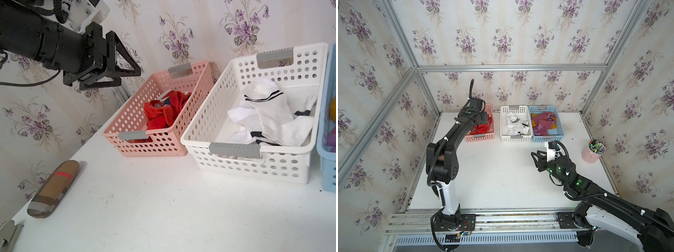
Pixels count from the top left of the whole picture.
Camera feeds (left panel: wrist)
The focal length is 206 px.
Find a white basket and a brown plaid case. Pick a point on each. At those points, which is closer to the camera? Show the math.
White basket: at (247, 165), depth ≈ 33.1 cm
Brown plaid case: at (53, 189), depth ≈ 51.1 cm
Comparison: 33.1 < 51.1
Answer: white basket
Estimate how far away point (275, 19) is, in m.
0.481
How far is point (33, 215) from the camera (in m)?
0.480
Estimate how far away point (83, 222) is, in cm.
43.4
